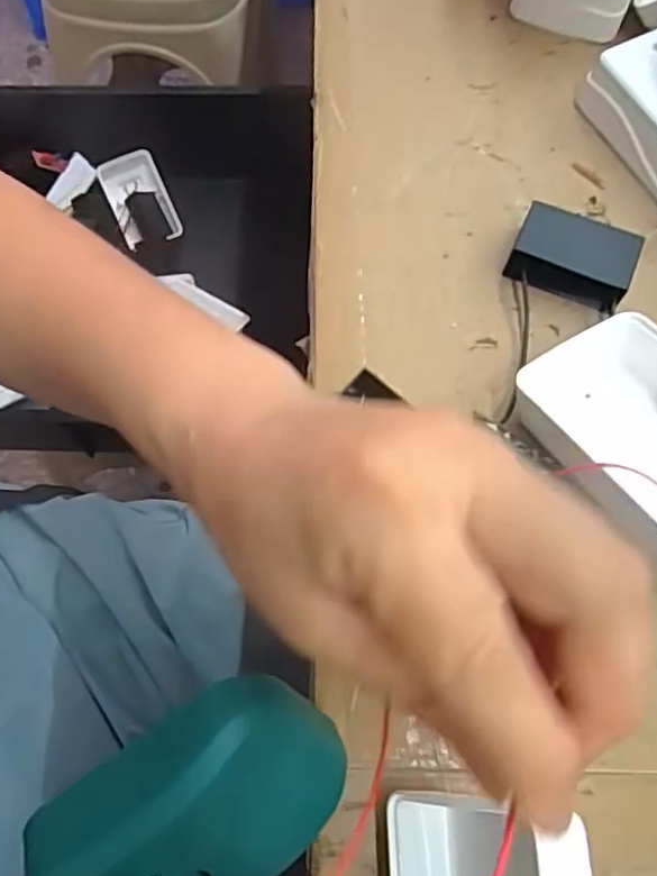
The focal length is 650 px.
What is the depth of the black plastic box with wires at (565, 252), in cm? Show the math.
Edges: (516, 236), (632, 278)
Real size ~ 5.2 cm
Size in the image = sqrt((632 - 516)**2 + (278 - 236)**2) = 123 px
Distance = focal length * real size / size in the image = 650 * 5.2 / 123 = 27.5 cm
